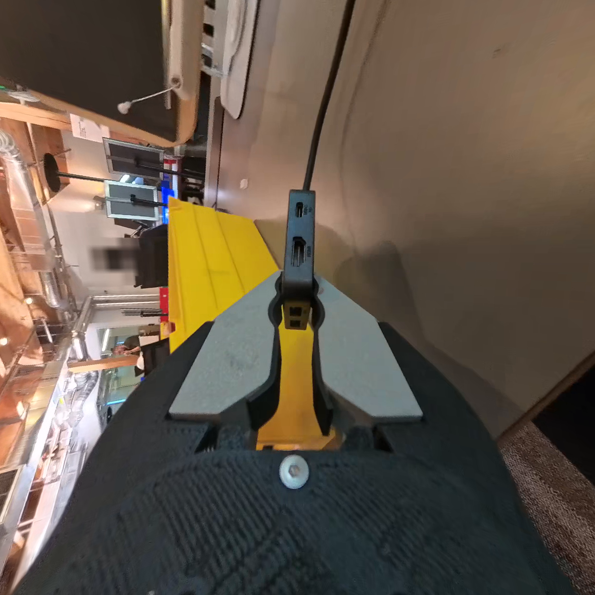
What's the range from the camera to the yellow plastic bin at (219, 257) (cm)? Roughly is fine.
About 24 cm from the camera.

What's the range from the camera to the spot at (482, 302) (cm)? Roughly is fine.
About 10 cm from the camera.

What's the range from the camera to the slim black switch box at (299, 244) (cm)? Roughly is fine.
About 11 cm from the camera.

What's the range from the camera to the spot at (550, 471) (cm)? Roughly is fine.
About 64 cm from the camera.

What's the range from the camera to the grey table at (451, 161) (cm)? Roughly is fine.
About 11 cm from the camera.

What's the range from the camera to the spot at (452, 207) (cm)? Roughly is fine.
About 11 cm from the camera.

